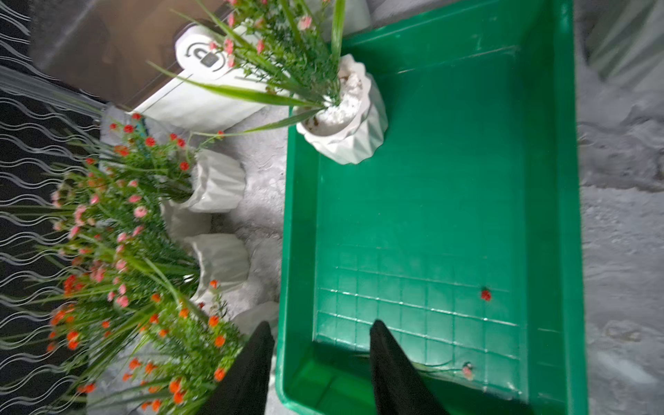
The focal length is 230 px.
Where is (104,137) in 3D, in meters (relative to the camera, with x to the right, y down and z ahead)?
(-0.579, -0.165, 0.616)

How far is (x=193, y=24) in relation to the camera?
0.712 feet

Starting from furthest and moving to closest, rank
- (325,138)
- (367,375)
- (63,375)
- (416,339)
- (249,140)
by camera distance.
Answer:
(63,375) → (249,140) → (367,375) → (416,339) → (325,138)

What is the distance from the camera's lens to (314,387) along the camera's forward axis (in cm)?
26.3

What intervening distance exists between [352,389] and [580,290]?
0.22m

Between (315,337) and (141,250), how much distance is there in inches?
8.99

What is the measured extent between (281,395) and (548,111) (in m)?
0.35

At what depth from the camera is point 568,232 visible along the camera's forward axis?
0.16m

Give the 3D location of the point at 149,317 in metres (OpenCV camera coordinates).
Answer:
(-0.178, 0.109, 0.239)

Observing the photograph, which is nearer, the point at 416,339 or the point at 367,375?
the point at 416,339

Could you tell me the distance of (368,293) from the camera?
0.28m

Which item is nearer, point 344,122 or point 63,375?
point 344,122

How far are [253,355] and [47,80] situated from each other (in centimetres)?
91.0

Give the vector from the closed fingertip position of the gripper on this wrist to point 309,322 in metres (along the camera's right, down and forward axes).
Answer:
(-0.018, 0.092, 0.203)

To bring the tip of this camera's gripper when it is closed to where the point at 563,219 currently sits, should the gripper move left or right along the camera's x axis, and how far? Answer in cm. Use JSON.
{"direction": "right", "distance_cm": 16.9}

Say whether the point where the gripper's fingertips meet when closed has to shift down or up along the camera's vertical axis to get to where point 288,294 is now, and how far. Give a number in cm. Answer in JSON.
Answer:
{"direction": "down", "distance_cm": 4.4}

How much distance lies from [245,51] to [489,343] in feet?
1.06

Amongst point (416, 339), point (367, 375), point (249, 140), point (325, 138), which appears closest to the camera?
point (325, 138)

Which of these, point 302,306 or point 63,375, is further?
point 63,375

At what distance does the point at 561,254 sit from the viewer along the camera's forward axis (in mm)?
163

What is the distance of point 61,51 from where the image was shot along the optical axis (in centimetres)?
23.1

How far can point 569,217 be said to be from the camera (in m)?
0.16

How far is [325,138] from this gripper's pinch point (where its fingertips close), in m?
0.17

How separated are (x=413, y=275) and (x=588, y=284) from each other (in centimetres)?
13.8

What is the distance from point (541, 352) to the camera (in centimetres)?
18.6

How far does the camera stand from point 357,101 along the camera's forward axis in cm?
22.7

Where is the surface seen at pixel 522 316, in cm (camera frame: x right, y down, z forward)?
(18.0, 9.5, 20.9)
